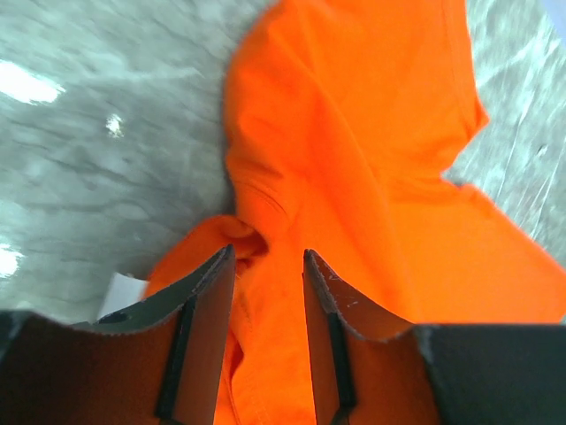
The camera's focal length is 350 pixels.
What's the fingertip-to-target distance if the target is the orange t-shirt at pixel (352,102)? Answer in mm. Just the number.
122
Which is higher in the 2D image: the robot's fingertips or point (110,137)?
point (110,137)
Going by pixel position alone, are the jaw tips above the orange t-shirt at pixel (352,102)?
no
